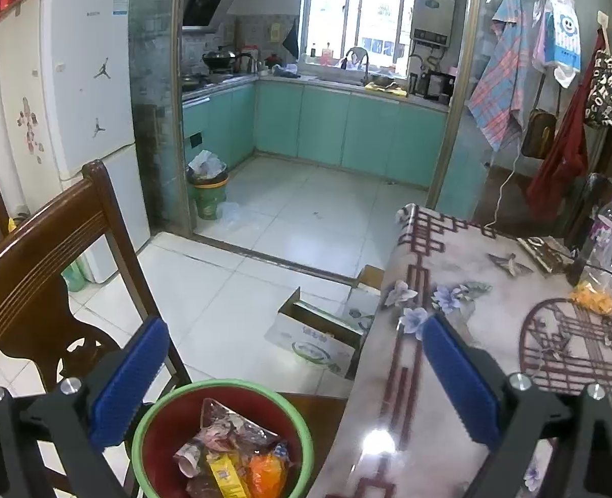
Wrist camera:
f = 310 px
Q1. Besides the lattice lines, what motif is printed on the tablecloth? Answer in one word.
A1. Flowers

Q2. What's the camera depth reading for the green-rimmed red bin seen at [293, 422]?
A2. 15.1 inches.

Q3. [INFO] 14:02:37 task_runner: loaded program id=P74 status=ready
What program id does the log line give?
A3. The id is P74.

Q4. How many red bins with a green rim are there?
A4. There is one red bin with a green rim.

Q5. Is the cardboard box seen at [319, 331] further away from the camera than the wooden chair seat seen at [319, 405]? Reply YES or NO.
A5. YES.

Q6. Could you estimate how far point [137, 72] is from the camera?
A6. 49.4 inches.

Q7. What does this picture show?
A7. A gripper is held over a bin of packets beside a table and a wooden chair, with a kitchen with green cabinets in the background.

